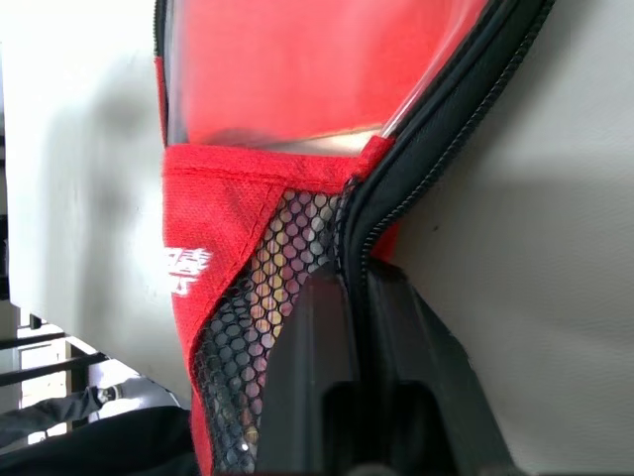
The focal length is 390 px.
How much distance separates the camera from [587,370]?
0.085 meters

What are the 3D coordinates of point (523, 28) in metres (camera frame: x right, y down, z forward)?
(0.044, -0.044, 0.081)

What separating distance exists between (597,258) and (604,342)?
0.018m

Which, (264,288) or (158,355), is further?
(158,355)

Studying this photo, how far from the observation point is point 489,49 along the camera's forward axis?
0.248 feet

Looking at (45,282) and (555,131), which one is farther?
(45,282)

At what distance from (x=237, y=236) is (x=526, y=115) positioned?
0.267 feet

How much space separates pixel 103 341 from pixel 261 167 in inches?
9.45

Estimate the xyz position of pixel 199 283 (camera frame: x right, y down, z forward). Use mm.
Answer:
(-32, 13, 113)

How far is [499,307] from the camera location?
95 mm

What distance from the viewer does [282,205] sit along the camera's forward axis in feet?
0.360

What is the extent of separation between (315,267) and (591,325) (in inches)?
2.44

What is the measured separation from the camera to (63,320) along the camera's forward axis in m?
0.346

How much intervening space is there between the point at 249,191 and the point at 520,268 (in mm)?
74

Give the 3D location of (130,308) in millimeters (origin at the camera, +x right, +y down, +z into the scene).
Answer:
(-120, 46, 257)

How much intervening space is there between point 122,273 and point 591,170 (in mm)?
265

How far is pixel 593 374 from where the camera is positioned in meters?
0.084

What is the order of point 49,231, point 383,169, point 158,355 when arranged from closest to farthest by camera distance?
point 383,169 → point 158,355 → point 49,231

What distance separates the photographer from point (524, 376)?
9.2 cm

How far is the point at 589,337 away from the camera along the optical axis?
8.5 cm

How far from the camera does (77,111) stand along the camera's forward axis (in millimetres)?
327

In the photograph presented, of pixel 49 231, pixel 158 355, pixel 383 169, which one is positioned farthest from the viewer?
pixel 49 231

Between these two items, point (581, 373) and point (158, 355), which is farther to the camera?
point (158, 355)
